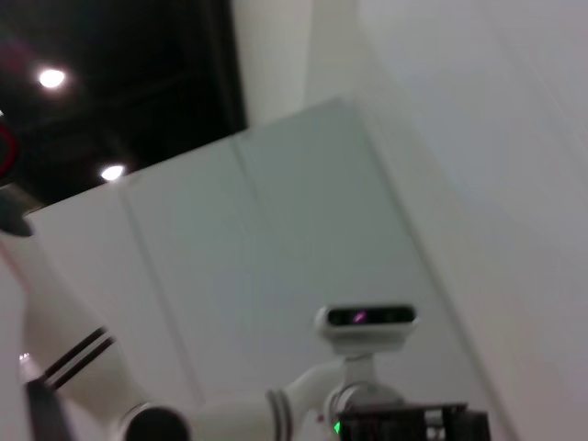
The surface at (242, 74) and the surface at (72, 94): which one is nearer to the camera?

The surface at (242, 74).

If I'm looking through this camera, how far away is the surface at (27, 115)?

Approximately 4.10 m.

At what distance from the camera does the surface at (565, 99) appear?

Approximately 0.73 m.

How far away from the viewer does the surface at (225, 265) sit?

Approximately 1.62 m.

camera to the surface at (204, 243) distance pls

Approximately 1.63 m.

